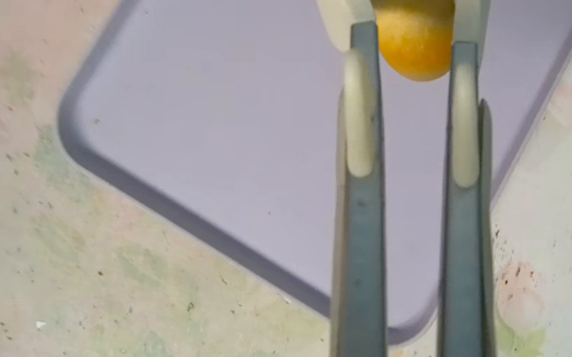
Can you tell if the spot at pixel (366, 128) is more than 0.18 meters away from the camera? Return a boolean. -> false
The spot at pixel (284, 114) is how far from the camera? -> approximately 0.32 meters
is the camera less than 0.4 meters away from the spot at pixel (551, 267)
Return a boolean. -> true
How far do you reckon the spot at pixel (91, 143) is from the spot at pixel (366, 128)? -> approximately 0.29 meters
What's the depth to the spot at pixel (111, 7)? -> approximately 0.34 meters
How far away from the viewer does the spot at pixel (91, 143) sit? -> approximately 0.34 meters
i need the depth for the spot at pixel (261, 302) -> approximately 0.33 meters
Can you tell how far the spot at pixel (185, 205) is from the camera? -> approximately 0.33 meters
